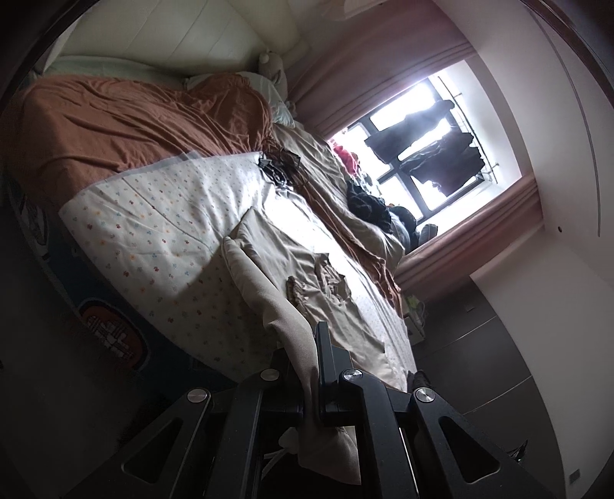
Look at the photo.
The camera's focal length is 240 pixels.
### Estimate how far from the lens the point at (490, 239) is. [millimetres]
1725 millimetres

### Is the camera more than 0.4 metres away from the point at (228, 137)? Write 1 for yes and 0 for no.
1

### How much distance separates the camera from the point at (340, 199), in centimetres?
141.8 centimetres

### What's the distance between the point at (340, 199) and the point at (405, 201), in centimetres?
165.4 centimetres

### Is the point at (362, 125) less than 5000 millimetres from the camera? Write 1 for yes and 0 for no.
1

